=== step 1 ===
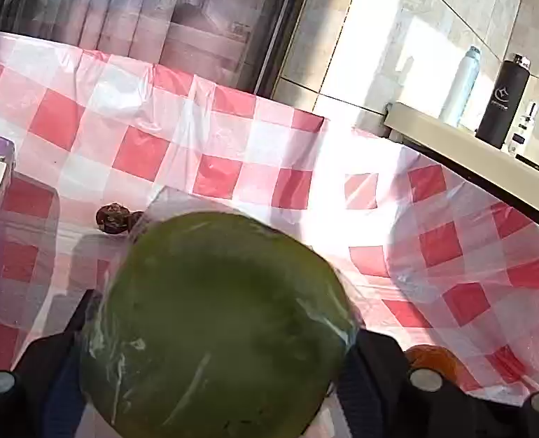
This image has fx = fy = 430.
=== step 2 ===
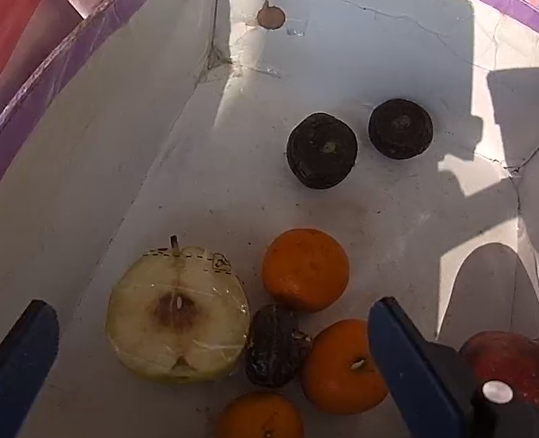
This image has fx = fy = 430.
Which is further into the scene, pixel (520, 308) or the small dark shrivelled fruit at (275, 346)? pixel (520, 308)
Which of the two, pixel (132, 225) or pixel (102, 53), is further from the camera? pixel (132, 225)
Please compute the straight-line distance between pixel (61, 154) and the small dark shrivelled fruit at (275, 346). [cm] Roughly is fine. 12
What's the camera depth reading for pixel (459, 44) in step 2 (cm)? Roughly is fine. 23
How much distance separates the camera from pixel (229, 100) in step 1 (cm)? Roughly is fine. 53
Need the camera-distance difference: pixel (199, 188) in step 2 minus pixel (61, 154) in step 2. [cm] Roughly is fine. 9
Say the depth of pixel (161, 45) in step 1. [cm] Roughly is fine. 74
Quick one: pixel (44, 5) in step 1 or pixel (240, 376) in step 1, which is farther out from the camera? pixel (44, 5) in step 1
